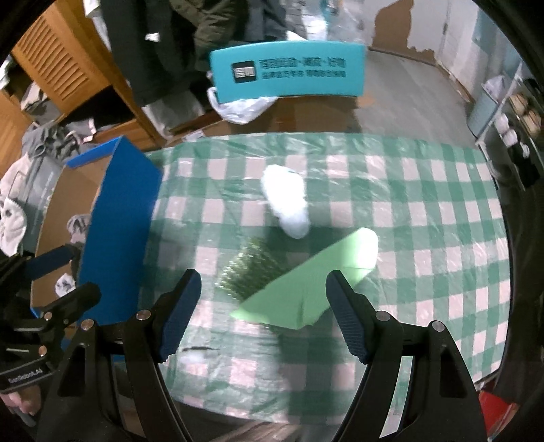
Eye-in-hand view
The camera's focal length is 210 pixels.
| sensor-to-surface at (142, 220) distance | 10.9 inches. |
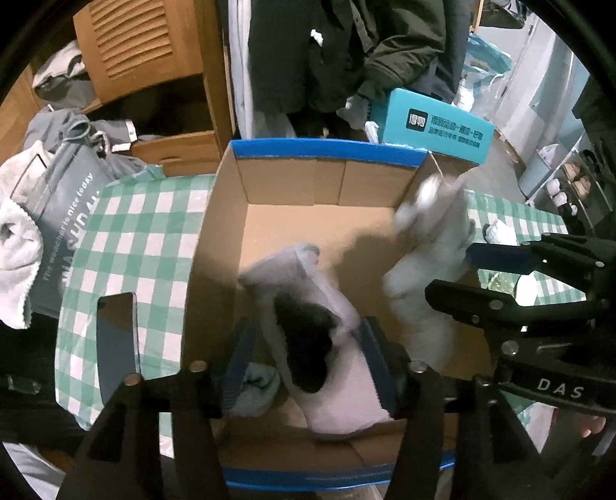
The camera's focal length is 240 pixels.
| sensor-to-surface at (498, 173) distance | 39.6 inches. |
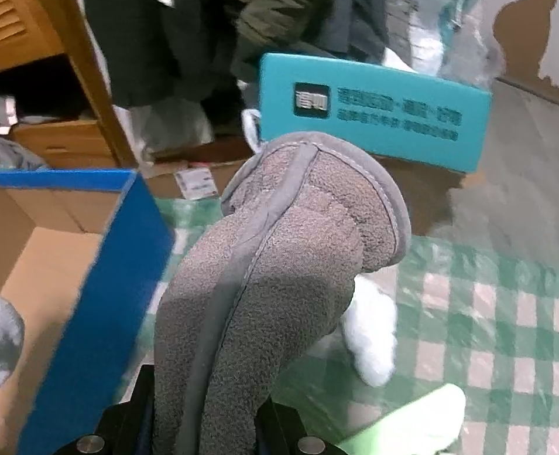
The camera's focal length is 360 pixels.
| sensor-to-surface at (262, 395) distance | 3.4 inches. |
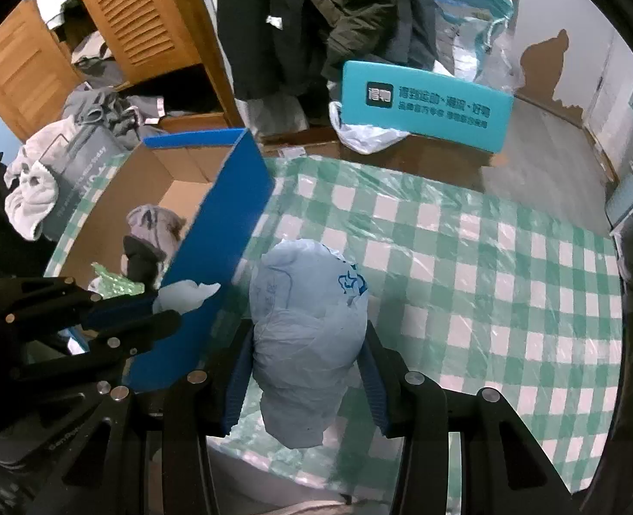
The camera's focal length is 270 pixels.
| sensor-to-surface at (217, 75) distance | 25.4 inches. |
